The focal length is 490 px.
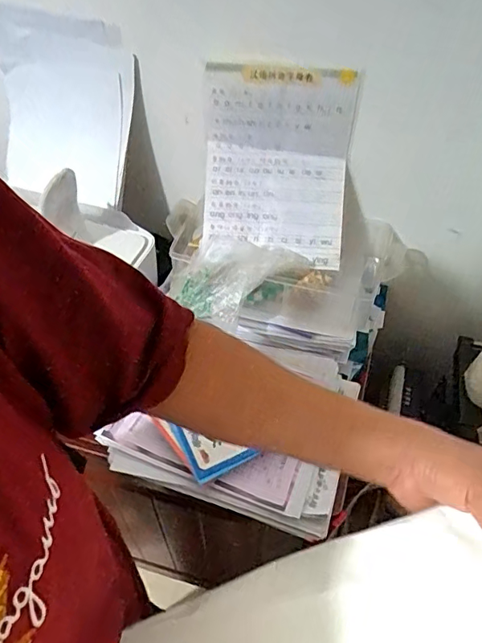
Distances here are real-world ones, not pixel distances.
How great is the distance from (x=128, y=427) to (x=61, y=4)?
0.634 metres

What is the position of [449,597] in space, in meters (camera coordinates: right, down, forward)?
(0.132, 0.175, 0.313)

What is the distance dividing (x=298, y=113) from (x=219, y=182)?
0.155 meters

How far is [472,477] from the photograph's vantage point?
0.335 metres

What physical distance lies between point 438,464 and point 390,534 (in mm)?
58

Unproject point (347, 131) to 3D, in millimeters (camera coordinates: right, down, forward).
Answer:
(157, -280, 727)

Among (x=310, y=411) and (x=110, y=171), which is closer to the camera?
(x=310, y=411)

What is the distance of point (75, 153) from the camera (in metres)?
0.848

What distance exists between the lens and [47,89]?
2.643 ft

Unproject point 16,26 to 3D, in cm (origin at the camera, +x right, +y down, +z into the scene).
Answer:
(-35.0, -46.0, 77.1)

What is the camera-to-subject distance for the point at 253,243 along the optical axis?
75.1 centimetres

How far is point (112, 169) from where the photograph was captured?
843mm

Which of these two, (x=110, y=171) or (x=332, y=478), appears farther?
(x=110, y=171)

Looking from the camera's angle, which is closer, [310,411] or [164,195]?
[310,411]

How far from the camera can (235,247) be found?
2.426 feet

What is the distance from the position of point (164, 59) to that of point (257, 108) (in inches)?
6.05

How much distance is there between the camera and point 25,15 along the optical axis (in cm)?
76.0

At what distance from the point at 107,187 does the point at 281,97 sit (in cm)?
33.6

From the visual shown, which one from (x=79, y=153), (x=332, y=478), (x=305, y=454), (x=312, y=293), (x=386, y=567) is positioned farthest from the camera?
(x=79, y=153)

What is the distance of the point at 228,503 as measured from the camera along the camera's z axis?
647mm

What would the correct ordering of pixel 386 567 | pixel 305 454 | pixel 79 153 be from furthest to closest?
pixel 79 153 > pixel 305 454 > pixel 386 567

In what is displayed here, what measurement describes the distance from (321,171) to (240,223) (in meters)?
0.148

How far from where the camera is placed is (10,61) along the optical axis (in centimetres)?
80.1
